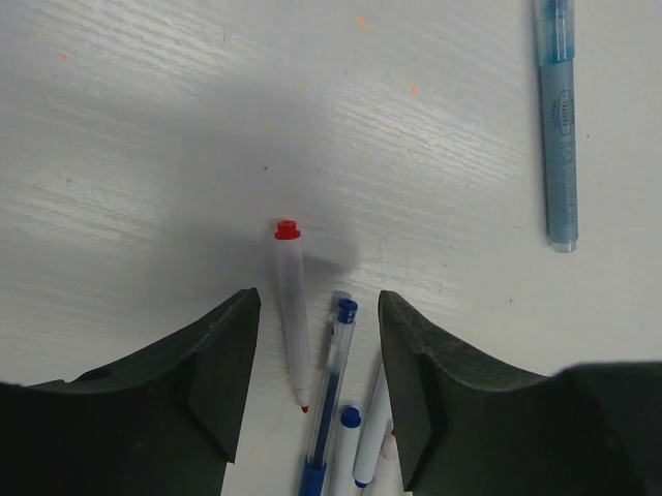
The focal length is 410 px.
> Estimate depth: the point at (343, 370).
17.8cm
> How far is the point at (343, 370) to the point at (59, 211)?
12.4cm
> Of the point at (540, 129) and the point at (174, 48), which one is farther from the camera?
The point at (540, 129)
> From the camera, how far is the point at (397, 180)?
15.7cm
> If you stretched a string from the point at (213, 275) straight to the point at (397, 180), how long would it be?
7.9cm
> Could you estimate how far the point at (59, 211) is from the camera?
13.2cm
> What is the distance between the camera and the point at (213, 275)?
15.1cm
